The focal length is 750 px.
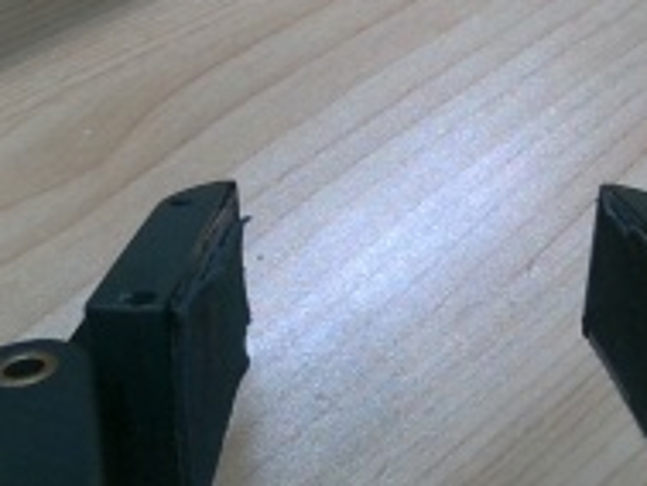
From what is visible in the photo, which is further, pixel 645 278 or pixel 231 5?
pixel 231 5

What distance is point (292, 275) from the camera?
0.142m

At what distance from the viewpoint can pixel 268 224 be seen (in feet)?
0.481

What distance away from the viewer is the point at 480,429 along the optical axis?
13.0 cm

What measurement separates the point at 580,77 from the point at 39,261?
0.123 metres

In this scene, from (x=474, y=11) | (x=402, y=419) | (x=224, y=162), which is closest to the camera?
(x=402, y=419)

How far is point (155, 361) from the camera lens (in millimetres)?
78

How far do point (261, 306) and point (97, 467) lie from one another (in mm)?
76

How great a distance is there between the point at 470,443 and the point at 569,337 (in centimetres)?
2.9

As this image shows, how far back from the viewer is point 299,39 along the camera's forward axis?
0.169 m

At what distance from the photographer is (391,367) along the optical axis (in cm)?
13.4

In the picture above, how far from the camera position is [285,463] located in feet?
0.411

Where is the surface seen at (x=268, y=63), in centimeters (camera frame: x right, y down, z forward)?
(-1.2, -3.9, 16.5)

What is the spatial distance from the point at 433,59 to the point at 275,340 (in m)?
0.076

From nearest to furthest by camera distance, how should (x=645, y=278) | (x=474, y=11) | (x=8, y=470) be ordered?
(x=8, y=470) < (x=645, y=278) < (x=474, y=11)

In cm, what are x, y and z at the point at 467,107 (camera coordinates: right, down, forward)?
(3.2, -3.0, 16.3)

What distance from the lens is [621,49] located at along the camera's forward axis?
174 millimetres

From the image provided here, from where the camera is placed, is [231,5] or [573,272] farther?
[231,5]

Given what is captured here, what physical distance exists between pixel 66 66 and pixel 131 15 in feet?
0.063

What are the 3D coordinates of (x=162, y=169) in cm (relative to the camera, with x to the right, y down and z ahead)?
(-3.2, -1.5, 15.1)

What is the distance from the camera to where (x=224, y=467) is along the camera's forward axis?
124 mm

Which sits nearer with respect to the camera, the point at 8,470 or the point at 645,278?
the point at 8,470
